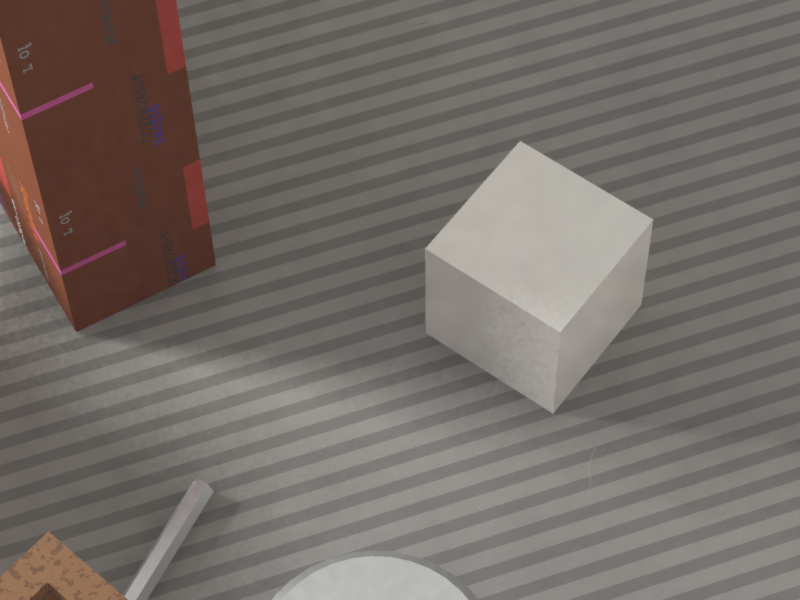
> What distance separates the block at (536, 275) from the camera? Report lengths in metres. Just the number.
0.814
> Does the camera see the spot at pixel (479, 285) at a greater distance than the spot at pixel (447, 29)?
No
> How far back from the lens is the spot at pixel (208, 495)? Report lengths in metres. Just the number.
0.830
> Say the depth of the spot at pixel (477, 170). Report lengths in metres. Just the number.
0.908
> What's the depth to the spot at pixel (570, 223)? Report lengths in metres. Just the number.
0.825
